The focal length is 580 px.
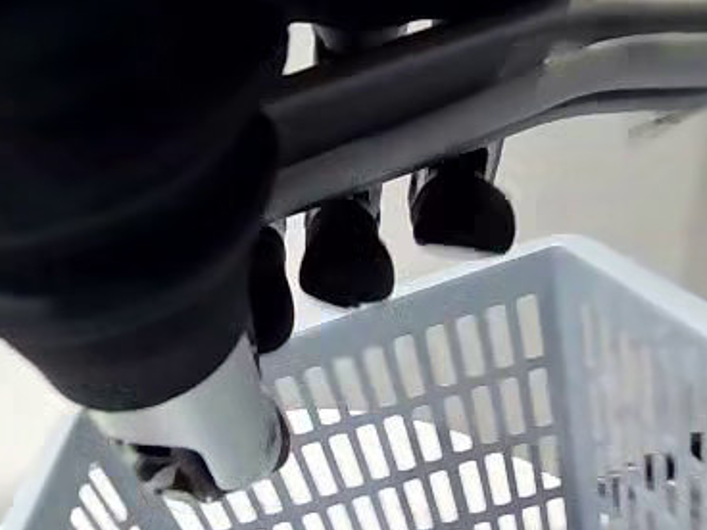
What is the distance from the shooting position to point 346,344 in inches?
11.33

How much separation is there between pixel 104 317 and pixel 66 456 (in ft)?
0.669

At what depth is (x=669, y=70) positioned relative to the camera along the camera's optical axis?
0.087 meters

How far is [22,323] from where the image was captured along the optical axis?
61mm

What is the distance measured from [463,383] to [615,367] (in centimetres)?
7.3

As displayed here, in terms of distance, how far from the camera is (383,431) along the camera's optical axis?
0.310 metres

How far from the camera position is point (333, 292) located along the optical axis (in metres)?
0.127

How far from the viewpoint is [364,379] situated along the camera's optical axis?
11.63 inches

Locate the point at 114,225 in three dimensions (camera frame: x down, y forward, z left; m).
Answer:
(-0.004, 0.058, 0.025)

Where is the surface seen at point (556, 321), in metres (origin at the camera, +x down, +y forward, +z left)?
(0.026, 0.296, -0.093)

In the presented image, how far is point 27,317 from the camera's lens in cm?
6.0

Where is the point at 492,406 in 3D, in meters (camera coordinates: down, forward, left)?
(0.072, 0.317, -0.069)

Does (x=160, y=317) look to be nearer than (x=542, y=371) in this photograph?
Yes

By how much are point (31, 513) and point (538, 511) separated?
259 mm

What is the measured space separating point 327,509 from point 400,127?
0.274m

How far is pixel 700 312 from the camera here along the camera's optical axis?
20.0 centimetres

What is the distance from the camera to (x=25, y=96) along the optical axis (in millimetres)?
45

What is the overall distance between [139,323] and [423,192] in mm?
71

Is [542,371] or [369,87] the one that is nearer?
[369,87]

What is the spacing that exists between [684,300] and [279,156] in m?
0.178

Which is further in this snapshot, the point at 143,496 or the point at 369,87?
the point at 143,496
